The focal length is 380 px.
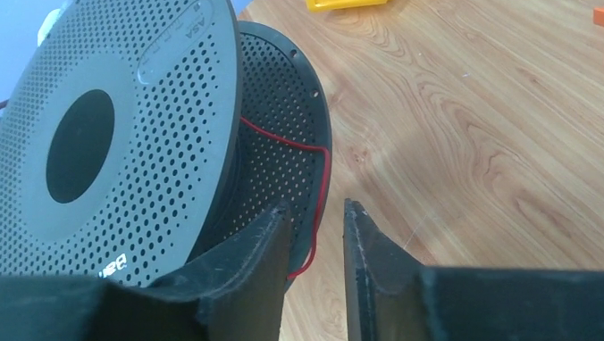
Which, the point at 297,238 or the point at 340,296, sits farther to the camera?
the point at 340,296

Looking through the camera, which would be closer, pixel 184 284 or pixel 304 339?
pixel 184 284

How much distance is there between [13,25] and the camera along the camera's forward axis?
1.987 feet

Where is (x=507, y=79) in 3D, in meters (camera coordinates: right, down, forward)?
(0.192, -0.085, 0.344)

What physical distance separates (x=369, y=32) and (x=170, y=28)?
1.192ft

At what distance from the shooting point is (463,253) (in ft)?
1.024

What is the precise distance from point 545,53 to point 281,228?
0.332m

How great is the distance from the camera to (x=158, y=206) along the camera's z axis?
13.5 centimetres

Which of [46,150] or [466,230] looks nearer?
[46,150]

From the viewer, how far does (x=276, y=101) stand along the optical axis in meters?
0.200

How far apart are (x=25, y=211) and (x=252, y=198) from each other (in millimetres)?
108

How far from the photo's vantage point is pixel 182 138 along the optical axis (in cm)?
13.6

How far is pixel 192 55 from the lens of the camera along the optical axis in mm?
144

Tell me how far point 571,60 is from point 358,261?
0.342 m

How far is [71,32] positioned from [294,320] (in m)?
0.305

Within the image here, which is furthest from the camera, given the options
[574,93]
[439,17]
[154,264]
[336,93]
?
[336,93]

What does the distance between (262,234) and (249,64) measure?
0.453 ft

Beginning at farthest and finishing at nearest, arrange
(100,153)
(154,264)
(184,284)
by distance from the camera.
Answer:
(100,153) > (154,264) > (184,284)

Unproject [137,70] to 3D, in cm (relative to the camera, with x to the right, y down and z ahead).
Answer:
(-6.9, -4.2, 16.4)

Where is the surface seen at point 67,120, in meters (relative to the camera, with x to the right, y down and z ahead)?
(-0.112, -0.024, 0.191)

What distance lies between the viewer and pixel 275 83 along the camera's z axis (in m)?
0.205

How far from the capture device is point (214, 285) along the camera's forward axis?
2.85 inches

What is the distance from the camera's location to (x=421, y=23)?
0.430 meters
